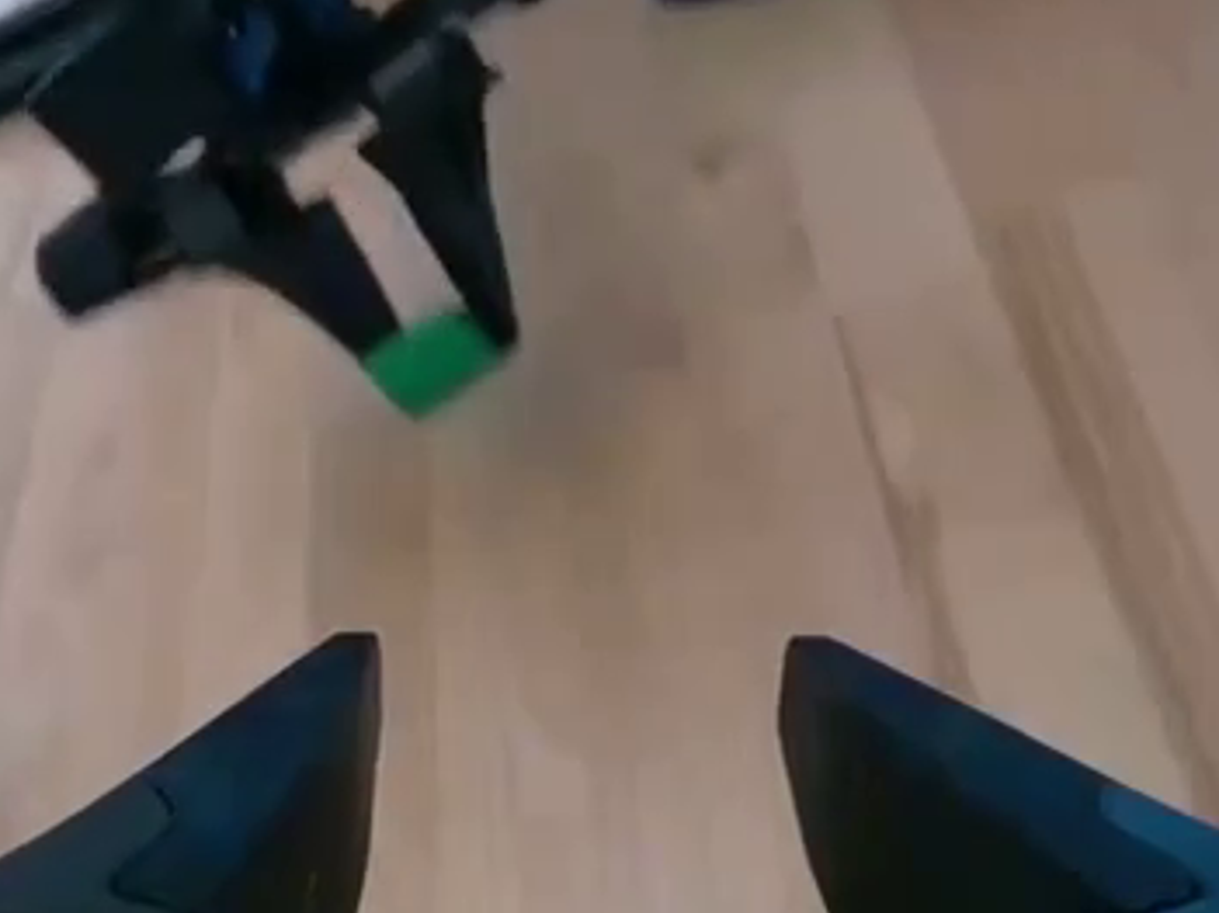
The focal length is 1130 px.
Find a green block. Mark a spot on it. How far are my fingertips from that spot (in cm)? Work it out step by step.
Where the fingertips would meet: pixel (581, 705), depth ~ 11.0 cm
Green block: pixel (442, 355), depth ~ 32.6 cm
Forward = object depth - fingertip depth = 32.6 - 11.0 = 21.6 cm
Right of the fingertips ~ -2.0 cm
Down from the fingertips ~ -6.3 cm
Total distance = sqrt(forward**2 + right**2 + down**2) = sqrt(21.6**2 + (-2.0)**2 + (-6.3)**2) = 22.6 cm
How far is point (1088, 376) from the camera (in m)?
0.313
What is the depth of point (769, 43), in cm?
43.0
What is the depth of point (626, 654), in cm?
32.8
